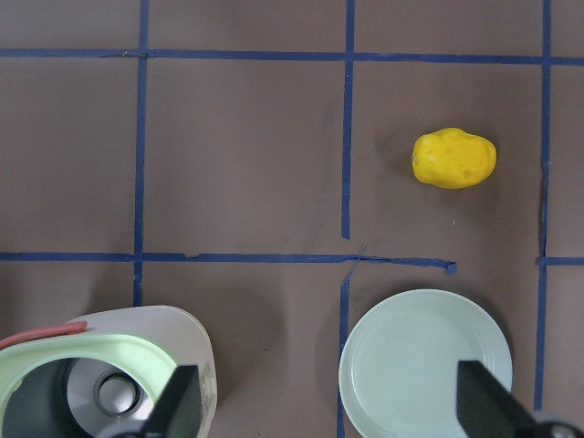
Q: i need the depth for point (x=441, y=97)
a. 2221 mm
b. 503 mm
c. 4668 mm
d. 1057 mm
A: b
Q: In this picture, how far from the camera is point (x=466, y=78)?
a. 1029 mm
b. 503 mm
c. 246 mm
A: b
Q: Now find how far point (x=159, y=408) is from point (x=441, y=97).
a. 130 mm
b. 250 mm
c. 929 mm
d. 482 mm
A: d
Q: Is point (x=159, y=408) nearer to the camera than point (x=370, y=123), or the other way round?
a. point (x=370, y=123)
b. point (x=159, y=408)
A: b
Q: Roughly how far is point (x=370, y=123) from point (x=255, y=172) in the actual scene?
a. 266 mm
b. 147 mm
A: b
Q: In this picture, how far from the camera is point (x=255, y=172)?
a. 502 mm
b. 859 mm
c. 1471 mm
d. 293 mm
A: a
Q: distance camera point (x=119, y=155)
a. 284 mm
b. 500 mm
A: b
